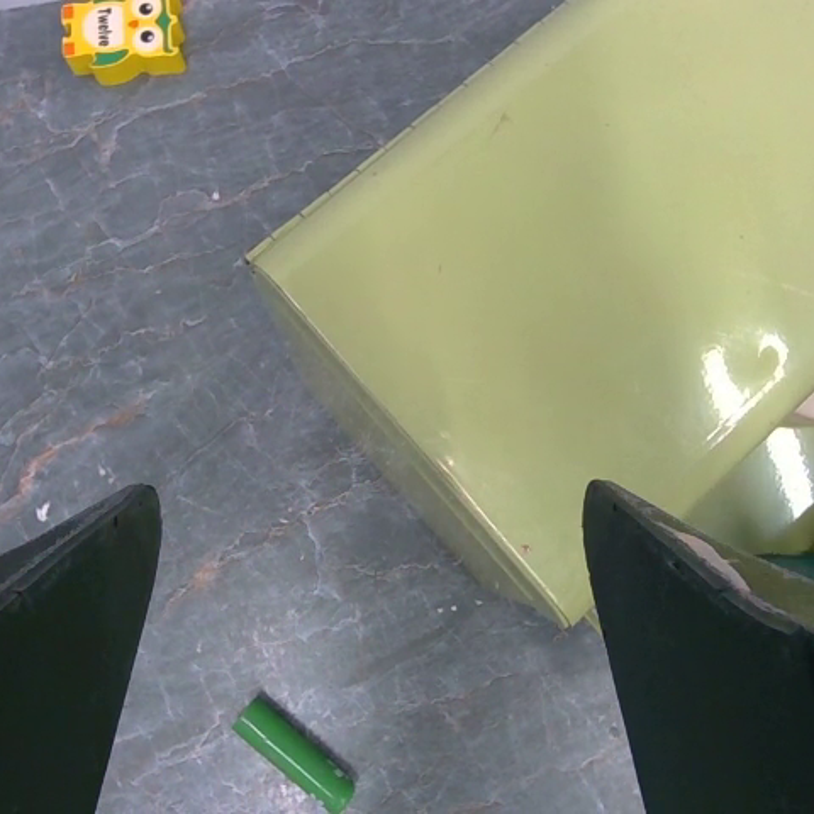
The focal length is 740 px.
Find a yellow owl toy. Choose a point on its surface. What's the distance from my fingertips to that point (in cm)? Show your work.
Where the fingertips would meet: at (368, 501), depth: about 14.9 cm
Yellow owl toy: at (124, 38), depth: about 43.4 cm
Ahead = object depth - fingertip depth = 43.4 - 14.9 = 28.5 cm
Right of the fingertips: about -14.9 cm
Down from the fingertips: about -24.0 cm
Distance = sqrt(ahead^2 + right^2 + down^2) = sqrt(28.5^2 + (-14.9)^2 + (-24.0)^2) = 40.1 cm
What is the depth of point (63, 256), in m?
0.428
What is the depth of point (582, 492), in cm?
21.8
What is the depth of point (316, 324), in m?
0.213
